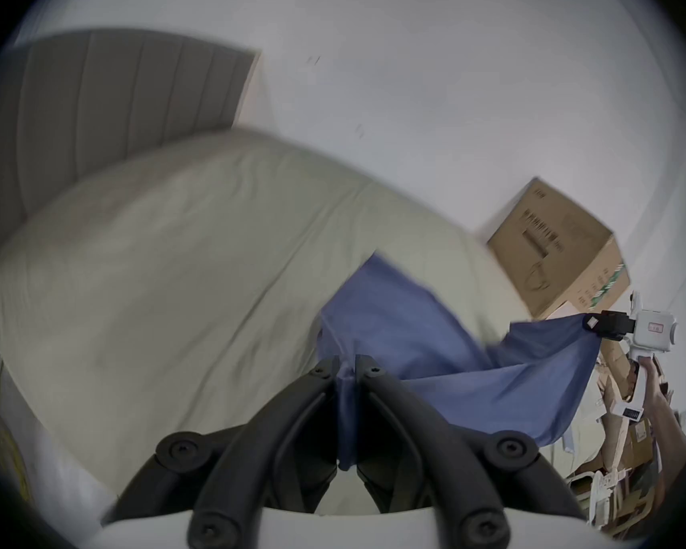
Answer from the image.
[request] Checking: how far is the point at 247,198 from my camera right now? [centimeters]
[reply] 44.2
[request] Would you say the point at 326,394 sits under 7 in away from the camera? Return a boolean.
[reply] true
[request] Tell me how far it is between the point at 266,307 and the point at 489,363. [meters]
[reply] 0.426
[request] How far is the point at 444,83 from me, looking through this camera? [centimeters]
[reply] 69.1
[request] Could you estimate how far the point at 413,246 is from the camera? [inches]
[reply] 24.3
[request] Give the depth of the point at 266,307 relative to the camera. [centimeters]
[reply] 29.3
